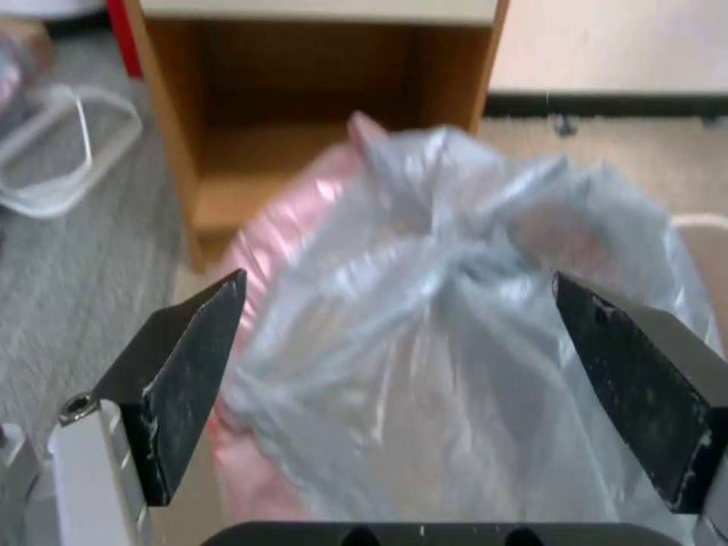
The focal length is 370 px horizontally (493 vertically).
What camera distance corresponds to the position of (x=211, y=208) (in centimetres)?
51.9

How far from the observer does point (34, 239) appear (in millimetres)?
552

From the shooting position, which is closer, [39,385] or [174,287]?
[39,385]

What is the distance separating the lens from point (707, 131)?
3.003 feet

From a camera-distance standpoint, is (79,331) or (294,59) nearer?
(79,331)

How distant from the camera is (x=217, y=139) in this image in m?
0.606

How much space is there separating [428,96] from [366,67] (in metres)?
0.160

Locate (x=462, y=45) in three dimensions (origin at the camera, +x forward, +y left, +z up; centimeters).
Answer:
(48.4, -13.0, 22.0)

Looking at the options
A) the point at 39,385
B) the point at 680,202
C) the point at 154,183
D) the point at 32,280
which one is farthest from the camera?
the point at 680,202

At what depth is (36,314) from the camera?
48.7 centimetres

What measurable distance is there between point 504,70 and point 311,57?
1.362 ft

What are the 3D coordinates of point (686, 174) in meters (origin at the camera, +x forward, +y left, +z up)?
(0.794, -0.695, 0.154)

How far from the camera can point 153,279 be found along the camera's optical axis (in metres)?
0.533

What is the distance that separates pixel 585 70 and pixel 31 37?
1192 millimetres

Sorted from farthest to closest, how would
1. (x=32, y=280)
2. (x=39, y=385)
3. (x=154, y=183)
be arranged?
(x=154, y=183)
(x=32, y=280)
(x=39, y=385)

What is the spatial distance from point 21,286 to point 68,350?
12.1 cm

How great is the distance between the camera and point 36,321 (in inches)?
18.95

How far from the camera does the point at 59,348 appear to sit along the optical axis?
1.528ft

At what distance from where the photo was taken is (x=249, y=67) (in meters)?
0.685

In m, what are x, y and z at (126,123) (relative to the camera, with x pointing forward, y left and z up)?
(0.718, 0.460, 0.214)

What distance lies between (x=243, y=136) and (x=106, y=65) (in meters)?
0.459

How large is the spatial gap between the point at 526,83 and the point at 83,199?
0.877 meters

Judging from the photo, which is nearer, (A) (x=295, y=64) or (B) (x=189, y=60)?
(B) (x=189, y=60)
